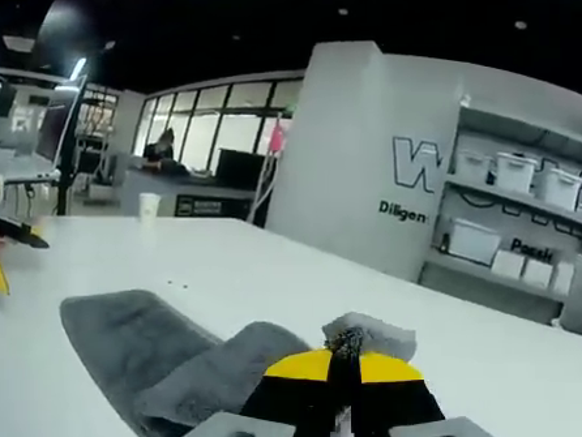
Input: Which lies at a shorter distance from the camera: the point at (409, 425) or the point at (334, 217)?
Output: The point at (409, 425).
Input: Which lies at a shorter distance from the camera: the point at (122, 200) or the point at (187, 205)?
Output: The point at (187, 205).
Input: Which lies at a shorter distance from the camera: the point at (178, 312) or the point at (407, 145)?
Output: The point at (178, 312).
